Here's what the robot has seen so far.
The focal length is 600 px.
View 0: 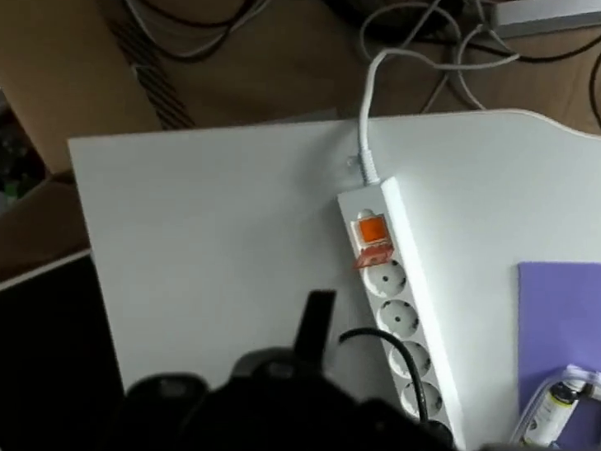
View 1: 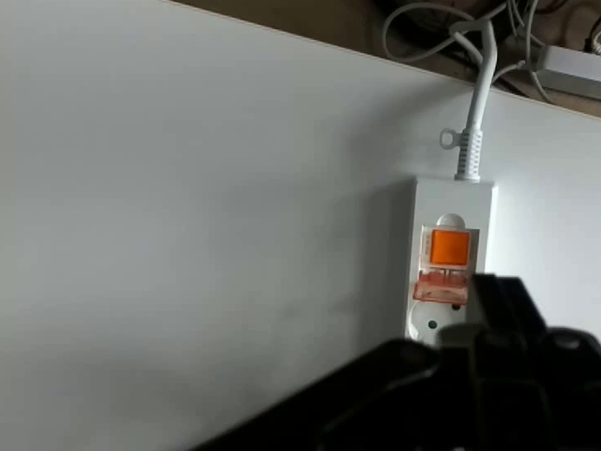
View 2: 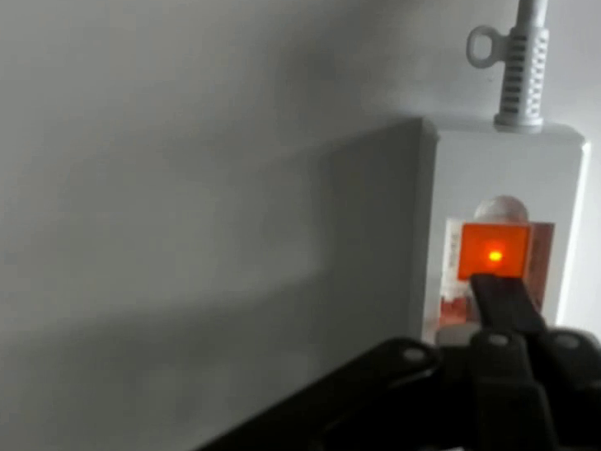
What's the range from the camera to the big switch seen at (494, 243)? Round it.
approx. 0.18 metres
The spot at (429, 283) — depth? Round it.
approx. 0.19 metres
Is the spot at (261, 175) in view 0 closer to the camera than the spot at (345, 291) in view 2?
no
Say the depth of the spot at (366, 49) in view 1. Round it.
approx. 1.13 metres
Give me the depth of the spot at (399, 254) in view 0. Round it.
approx. 0.54 metres
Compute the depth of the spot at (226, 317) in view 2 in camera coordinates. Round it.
approx. 0.25 metres
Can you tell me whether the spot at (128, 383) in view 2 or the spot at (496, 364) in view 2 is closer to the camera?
the spot at (496, 364) in view 2
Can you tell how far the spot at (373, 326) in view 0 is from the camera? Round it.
approx. 0.61 metres
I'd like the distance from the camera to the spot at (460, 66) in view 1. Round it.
approx. 1.08 metres
